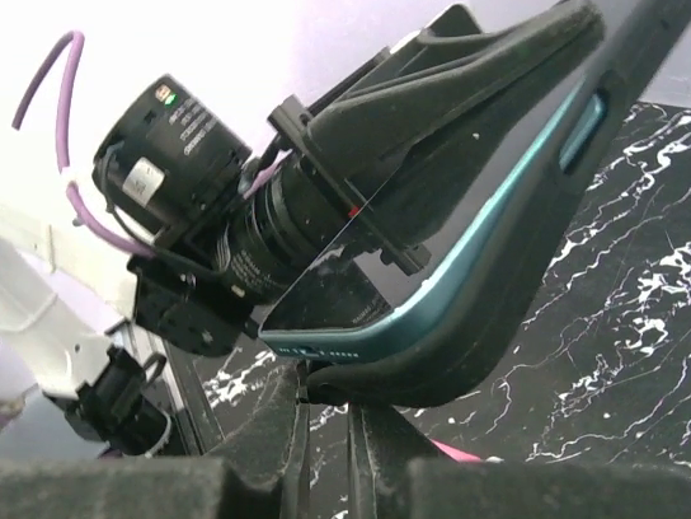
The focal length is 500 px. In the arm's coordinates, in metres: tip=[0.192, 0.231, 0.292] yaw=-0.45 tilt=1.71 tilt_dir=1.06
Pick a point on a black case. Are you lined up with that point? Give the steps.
Black case: pixel (452, 359)
Where the gripper would land if it went straight down: below the picture
Gap right in the picture: about 0.040 m
Gap up in the picture: about -0.051 m (as if seen from straight overhead; perspective puts the point's pixel above the landing spot)
Picture right, in the arm's axes = (cos(yaw), sin(yaw)) = (cos(-0.45), sin(-0.45)) = (0.900, -0.435)
Picture up, in the arm's axes = (-sin(yaw), cos(yaw)) = (0.435, 0.900)
Move = gap right * picture right + gap up * picture up = 0.040 * (0.900, -0.435) + (-0.051) * (0.435, 0.900) = (0.014, -0.063) m
Target = tip + move = (0.192, 0.231) + (0.014, -0.063) = (0.206, 0.168) m
Distance to move = sqrt(0.014^2 + (-0.063)^2) = 0.065 m
Lined up (within 0.02 m)? 0.065 >= 0.02, so no
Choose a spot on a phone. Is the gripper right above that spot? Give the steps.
Phone: pixel (485, 193)
Where the gripper would land if it went straight down: below the picture
Gap right in the picture: about 0.051 m
Gap up in the picture: about -0.031 m (as if seen from straight overhead; perspective puts the point's pixel above the landing spot)
Picture right, in the arm's axes = (cos(yaw), sin(yaw)) = (cos(-0.45), sin(-0.45)) = (0.900, -0.435)
Picture up, in the arm's axes = (-sin(yaw), cos(yaw)) = (0.435, 0.900)
Move = gap right * picture right + gap up * picture up = 0.051 * (0.900, -0.435) + (-0.031) * (0.435, 0.900) = (0.032, -0.050) m
Target = tip + move = (0.192, 0.231) + (0.032, -0.050) = (0.224, 0.181) m
Distance to move = sqrt(0.032^2 + (-0.050)^2) = 0.059 m
Lined up (within 0.02 m)? 0.059 >= 0.02, so no
